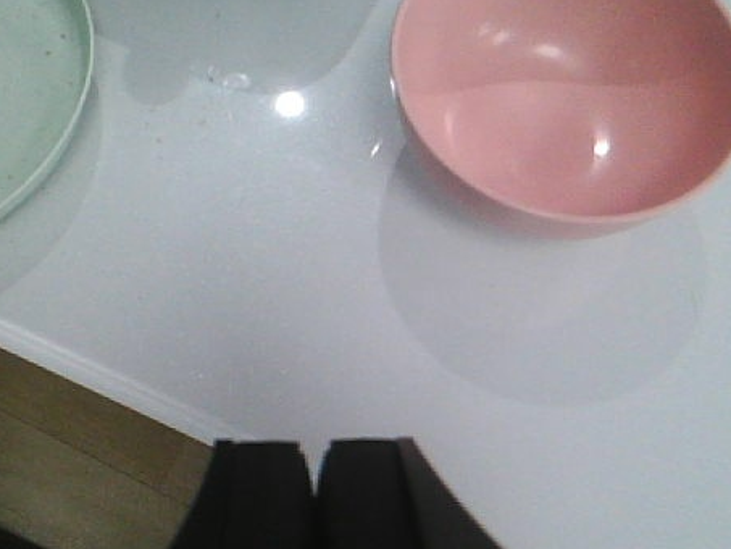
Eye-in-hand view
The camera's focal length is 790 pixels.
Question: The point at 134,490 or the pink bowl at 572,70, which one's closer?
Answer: the pink bowl at 572,70

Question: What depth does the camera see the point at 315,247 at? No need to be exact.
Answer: 33 cm

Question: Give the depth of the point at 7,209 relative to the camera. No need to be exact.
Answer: 30 cm

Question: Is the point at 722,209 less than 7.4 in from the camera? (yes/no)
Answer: no

